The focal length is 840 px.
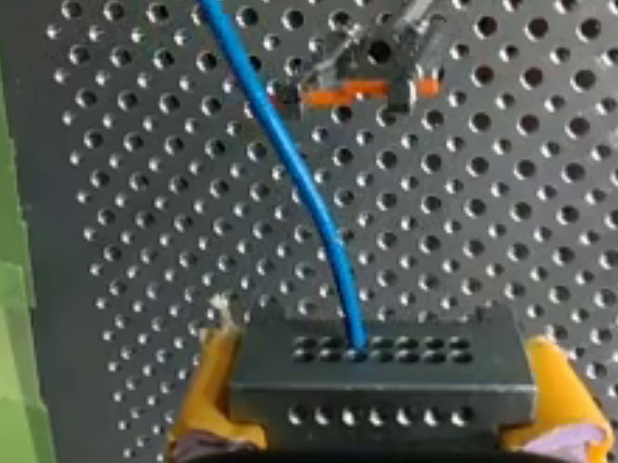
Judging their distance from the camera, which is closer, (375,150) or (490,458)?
(490,458)

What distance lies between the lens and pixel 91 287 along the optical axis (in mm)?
446

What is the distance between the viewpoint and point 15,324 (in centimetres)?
47.1

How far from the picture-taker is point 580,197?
0.35 meters

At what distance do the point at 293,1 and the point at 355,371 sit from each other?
0.27 m

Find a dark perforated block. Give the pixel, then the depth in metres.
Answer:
(377, 380), 0.109 metres

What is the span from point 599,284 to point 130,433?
27.2cm

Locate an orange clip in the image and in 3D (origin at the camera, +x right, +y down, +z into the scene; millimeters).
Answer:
(369, 85), at (14, -33, 189)

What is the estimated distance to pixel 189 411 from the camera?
115 mm

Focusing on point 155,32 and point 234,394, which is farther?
point 155,32

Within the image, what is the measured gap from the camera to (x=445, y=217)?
1.231 feet

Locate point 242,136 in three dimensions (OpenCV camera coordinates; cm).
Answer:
(-3.0, -4.3, 38.4)

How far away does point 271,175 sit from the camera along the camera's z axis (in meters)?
0.39

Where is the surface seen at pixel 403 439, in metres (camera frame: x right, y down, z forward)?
(0.012, 0.028, 0.111)

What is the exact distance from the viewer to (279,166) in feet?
1.27

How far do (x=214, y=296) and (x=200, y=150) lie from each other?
78 mm

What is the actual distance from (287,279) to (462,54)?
0.14m

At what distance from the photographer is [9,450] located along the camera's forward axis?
516mm

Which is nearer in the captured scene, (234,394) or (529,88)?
(234,394)

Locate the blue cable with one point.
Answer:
[257,91]
